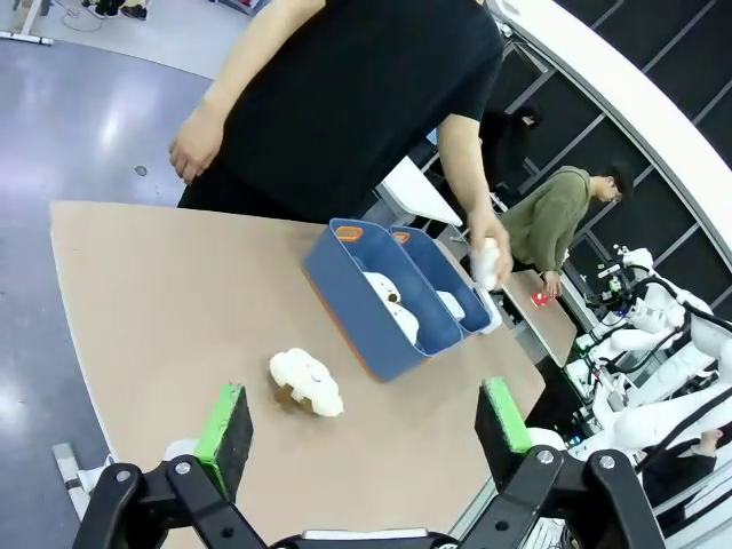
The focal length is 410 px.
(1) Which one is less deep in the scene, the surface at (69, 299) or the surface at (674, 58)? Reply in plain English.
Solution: Going with the surface at (69, 299).
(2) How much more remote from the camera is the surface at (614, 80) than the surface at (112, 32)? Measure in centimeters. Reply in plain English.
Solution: It's 138 cm deeper.
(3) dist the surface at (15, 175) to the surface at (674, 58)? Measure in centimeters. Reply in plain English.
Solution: It comes to 576 cm.
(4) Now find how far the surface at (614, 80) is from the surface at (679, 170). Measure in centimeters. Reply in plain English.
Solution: It comes to 126 cm.
